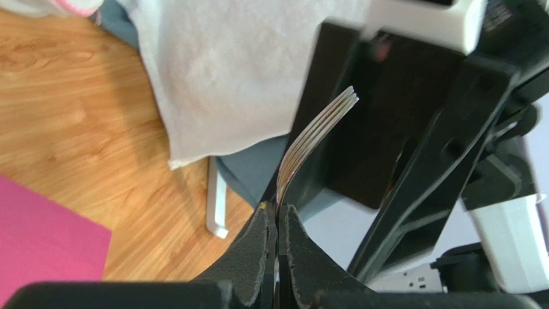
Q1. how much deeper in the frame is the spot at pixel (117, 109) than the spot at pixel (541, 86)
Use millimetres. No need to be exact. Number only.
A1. 248

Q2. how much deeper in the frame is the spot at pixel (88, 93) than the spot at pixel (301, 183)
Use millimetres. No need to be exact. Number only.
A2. 258

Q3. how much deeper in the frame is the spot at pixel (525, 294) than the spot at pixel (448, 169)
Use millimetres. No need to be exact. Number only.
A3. 223

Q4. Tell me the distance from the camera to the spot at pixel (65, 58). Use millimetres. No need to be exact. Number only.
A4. 433

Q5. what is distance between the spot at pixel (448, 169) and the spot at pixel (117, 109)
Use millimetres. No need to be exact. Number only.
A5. 437

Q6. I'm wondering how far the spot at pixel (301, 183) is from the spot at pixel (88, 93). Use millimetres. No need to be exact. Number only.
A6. 360

